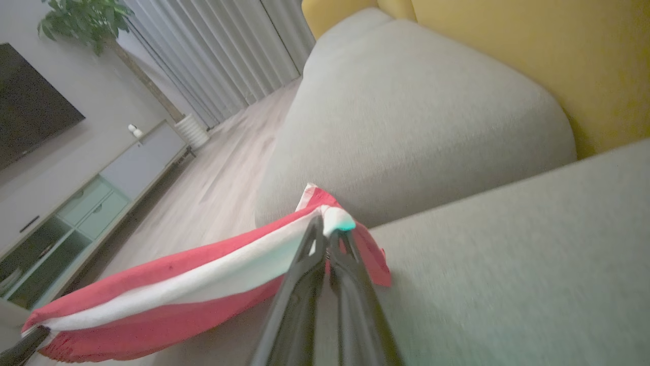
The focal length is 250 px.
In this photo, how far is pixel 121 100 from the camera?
102.52 inches

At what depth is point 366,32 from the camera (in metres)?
1.17

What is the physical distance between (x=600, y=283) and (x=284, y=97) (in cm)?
305.6

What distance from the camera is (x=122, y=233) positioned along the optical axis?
2.20 meters

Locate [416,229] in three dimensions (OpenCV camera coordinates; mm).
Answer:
(85, 24, 234)

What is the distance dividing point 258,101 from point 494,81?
357.5 centimetres

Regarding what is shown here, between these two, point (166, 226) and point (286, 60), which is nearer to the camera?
point (166, 226)

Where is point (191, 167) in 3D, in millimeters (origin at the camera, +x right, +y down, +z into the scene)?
(-1427, -382, 2646)

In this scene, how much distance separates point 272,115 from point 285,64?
1.20 meters

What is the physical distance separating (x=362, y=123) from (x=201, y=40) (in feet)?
11.87

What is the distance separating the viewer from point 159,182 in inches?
114.15

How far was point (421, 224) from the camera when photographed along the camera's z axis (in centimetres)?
23.5

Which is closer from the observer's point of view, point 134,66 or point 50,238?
point 50,238

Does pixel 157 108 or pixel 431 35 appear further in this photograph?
pixel 157 108

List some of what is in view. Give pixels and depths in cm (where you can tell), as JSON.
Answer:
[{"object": "potted plant", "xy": [87, 20], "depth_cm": 227.9}, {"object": "garment", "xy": [177, 274]}, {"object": "low cabinet", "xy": [75, 203], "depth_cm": 169.3}]

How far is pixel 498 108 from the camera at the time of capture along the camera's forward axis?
0.36 meters

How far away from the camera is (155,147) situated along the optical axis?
2.47 metres

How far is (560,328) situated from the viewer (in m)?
0.13
